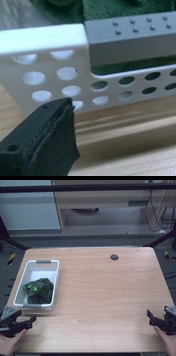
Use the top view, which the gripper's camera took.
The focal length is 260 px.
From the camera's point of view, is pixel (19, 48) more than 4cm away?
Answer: yes
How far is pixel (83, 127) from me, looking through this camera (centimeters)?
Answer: 15.8cm
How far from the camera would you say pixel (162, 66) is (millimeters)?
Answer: 130mm
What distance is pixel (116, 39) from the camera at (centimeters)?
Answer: 9.3cm
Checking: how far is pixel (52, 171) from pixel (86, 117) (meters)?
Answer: 0.082m
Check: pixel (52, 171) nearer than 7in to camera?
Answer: yes
